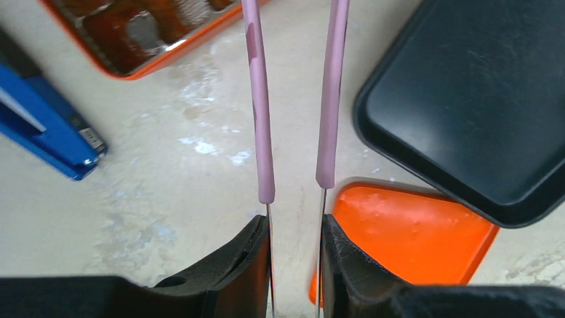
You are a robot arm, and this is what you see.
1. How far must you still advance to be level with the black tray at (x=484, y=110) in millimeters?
155
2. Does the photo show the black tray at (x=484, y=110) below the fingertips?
no
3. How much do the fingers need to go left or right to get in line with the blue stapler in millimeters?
225 left
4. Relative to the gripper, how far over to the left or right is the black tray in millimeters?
169 right
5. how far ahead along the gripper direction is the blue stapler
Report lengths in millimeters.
126
